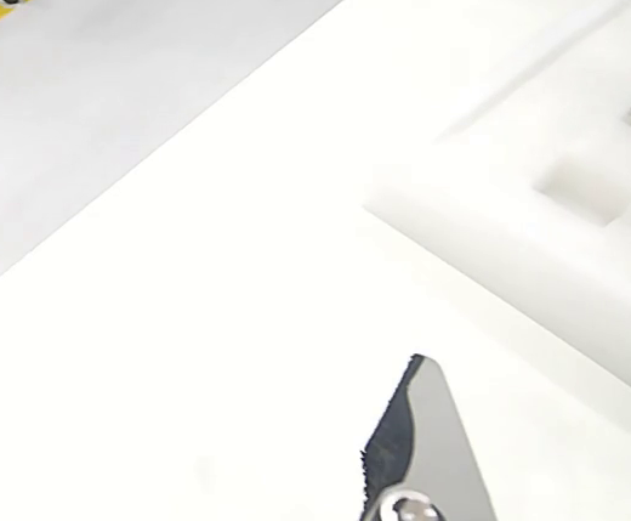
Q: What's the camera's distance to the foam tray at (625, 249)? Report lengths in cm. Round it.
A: 35 centimeters.
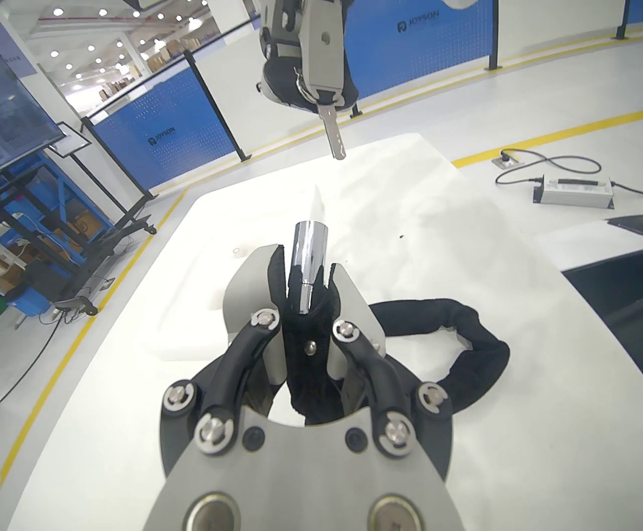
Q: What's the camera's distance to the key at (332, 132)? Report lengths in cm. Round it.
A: 14 centimeters.
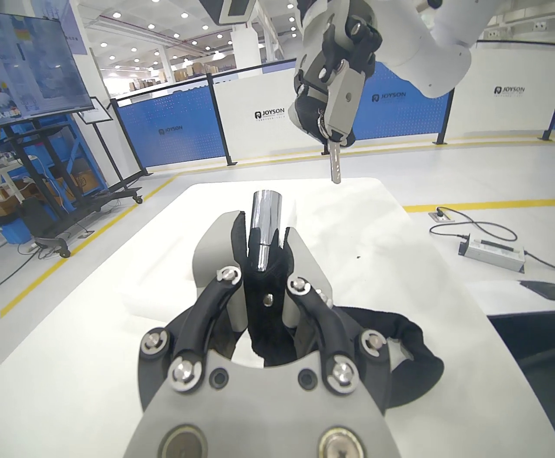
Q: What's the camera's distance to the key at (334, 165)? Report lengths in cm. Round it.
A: 16 centimeters.
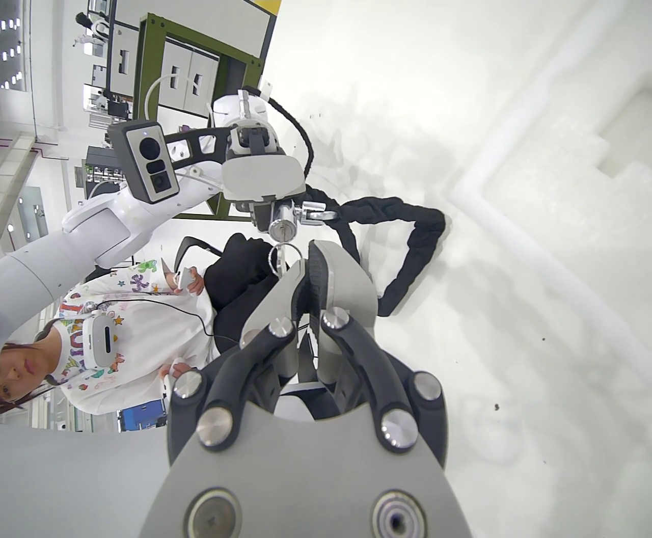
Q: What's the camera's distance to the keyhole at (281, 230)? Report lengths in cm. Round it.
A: 16 centimeters.
